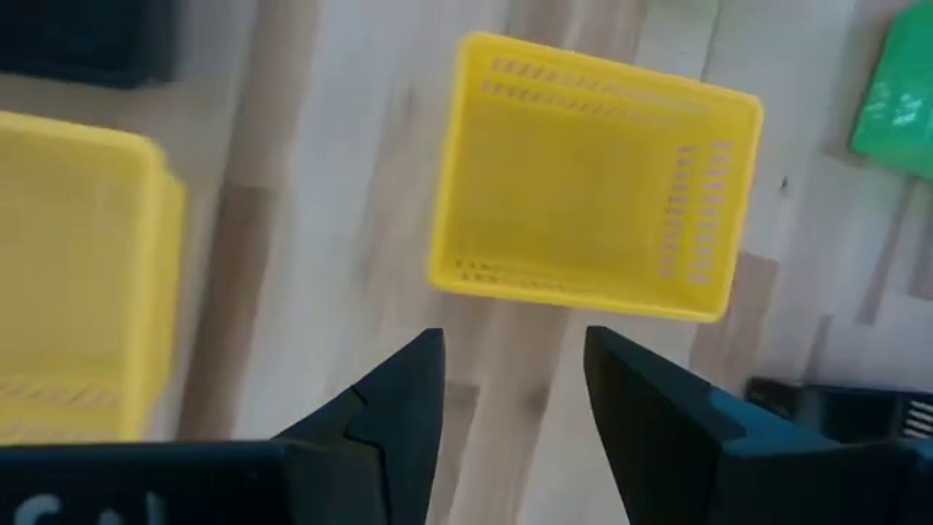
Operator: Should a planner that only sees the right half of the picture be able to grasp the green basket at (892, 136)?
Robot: yes
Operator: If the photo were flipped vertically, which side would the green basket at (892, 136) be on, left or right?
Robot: right
